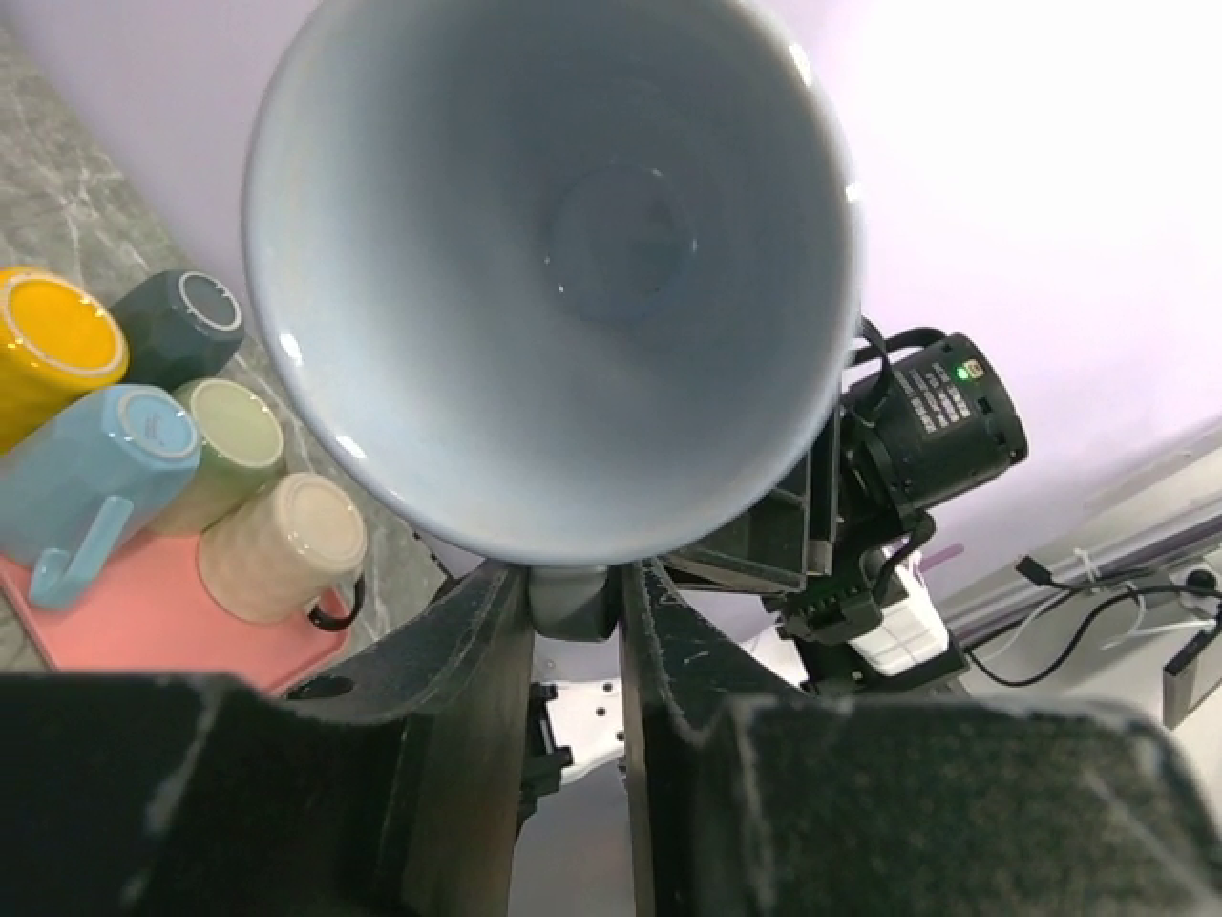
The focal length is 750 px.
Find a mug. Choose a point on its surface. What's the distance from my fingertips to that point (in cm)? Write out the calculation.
Where the fingertips would meet: at (578, 552), depth ~ 14.9 cm
Mug: at (100, 469), depth ~ 40.3 cm
Ahead = object depth - fingertip depth = 40.3 - 14.9 = 25.4 cm
Right of the fingertips ~ -27.1 cm
Down from the fingertips ~ -1.5 cm
Distance = sqrt(ahead**2 + right**2 + down**2) = sqrt(25.4**2 + (-27.1)**2 + (-1.5)**2) = 37.2 cm
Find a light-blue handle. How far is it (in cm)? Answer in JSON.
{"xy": [65, 574], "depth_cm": 40.1}
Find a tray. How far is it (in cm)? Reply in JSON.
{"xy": [146, 619], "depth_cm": 48.0}
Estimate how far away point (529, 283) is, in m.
0.144
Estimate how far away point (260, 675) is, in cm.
53.0
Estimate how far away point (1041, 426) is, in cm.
74.5
